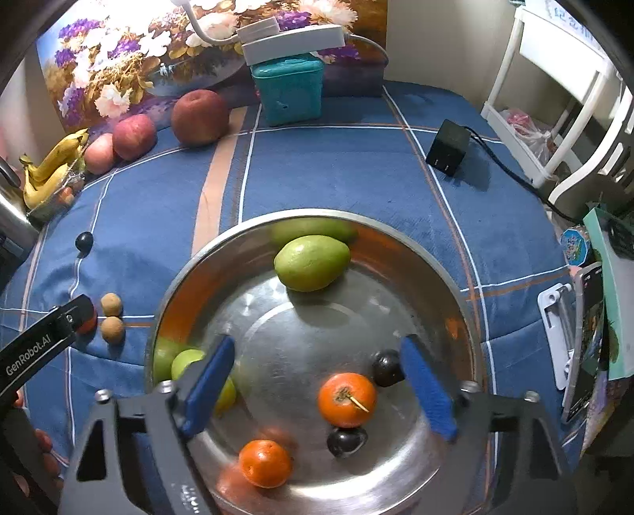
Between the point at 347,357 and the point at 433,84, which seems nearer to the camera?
the point at 347,357

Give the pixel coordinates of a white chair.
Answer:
(582,117)

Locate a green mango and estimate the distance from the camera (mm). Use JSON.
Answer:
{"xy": [312, 262], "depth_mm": 161}

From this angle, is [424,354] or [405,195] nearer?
[424,354]

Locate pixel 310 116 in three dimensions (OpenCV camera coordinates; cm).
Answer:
(-0.8, -20.0, 26.6)

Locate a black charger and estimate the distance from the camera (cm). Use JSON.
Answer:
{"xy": [449, 147], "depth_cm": 20.4}

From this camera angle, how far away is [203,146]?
0.845ft

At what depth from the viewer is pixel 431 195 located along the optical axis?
8.63 inches

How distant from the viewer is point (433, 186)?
224mm

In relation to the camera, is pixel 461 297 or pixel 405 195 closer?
pixel 461 297

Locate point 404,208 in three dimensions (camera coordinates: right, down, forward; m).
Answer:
(0.082, -0.059, 0.210)

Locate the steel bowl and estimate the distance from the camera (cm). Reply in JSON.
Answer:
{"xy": [456, 289], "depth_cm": 15.0}

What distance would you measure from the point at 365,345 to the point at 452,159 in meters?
0.213

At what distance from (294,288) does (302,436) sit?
0.360 ft

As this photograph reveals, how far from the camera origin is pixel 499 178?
236 mm

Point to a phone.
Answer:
[587,341]

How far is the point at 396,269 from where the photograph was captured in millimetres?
175

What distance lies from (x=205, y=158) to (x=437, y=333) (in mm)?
300

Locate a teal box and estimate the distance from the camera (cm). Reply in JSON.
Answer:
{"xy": [288, 88], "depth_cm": 22.0}

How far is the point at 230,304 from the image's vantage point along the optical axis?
18.3 cm

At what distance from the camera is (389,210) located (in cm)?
21.0

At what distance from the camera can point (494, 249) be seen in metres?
0.195

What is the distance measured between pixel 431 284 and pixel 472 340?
5.1 centimetres
